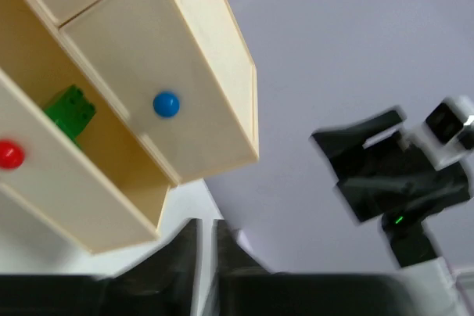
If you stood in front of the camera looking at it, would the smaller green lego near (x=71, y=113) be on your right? Yes
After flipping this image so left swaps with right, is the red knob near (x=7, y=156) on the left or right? Right
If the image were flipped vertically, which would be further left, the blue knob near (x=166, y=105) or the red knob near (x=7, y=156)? The red knob
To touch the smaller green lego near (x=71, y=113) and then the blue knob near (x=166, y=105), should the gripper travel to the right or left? Right
